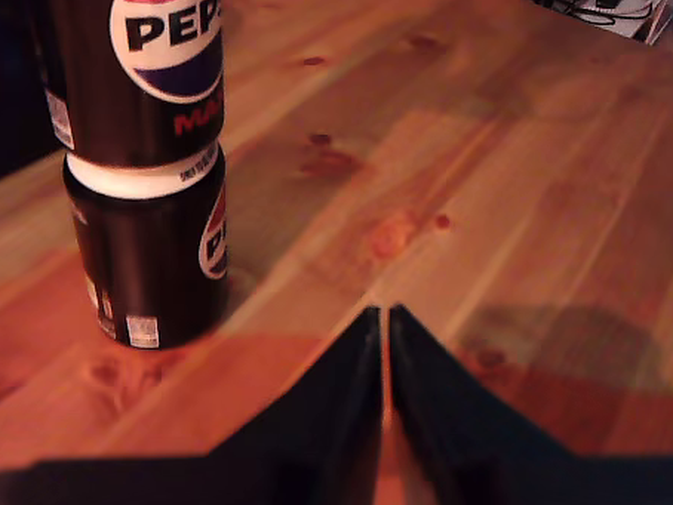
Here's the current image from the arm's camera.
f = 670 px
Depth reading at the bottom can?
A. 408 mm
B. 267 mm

B

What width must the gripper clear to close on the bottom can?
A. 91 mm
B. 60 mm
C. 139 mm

B

